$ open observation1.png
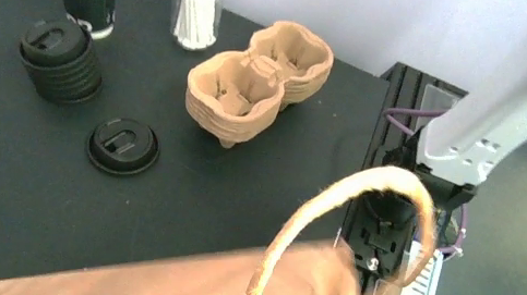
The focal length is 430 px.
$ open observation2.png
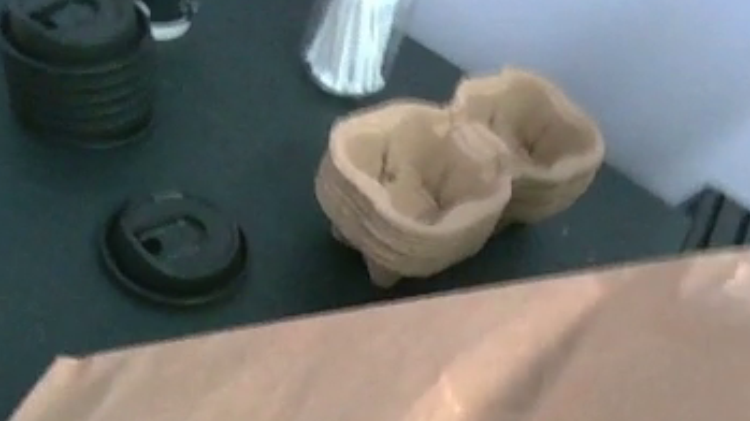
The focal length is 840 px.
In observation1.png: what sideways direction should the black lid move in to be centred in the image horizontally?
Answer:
right
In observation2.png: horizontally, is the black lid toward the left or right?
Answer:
left
